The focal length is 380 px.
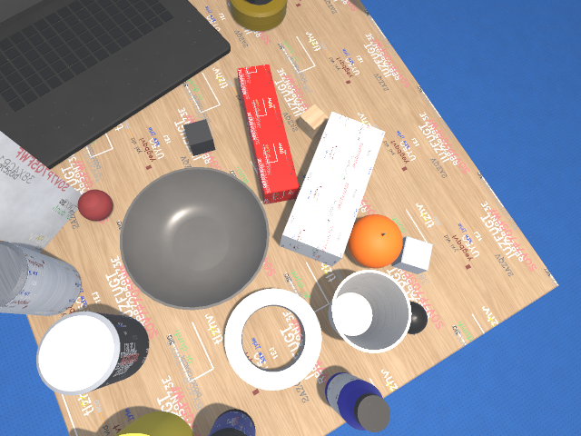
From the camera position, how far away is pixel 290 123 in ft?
1.84

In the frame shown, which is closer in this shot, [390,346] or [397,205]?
[390,346]

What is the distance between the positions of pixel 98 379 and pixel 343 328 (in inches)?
10.86

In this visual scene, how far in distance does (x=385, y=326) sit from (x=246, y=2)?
1.644 ft

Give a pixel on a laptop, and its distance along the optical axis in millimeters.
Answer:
[93,66], 547 millimeters

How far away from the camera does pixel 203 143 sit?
20.07 inches

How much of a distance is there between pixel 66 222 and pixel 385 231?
404 millimetres

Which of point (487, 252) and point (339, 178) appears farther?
point (487, 252)

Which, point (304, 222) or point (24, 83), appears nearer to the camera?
point (304, 222)

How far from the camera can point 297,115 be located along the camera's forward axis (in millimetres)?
566

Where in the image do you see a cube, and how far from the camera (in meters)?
[312,121], 0.532 meters

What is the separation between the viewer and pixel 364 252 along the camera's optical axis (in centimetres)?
46.1

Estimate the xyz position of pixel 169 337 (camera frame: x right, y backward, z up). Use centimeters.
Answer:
(-14.7, -46.4, -14.5)

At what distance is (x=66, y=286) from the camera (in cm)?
43.3

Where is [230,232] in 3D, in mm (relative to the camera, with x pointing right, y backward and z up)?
(-80, -503, -19)

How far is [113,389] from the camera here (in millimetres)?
443

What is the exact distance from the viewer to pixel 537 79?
1.72 meters

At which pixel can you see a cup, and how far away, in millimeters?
(370, 312), 489 millimeters

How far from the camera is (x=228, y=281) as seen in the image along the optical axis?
0.47 m

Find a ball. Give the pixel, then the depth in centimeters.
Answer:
(94, 204), 46.4 centimeters

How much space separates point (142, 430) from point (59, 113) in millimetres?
420
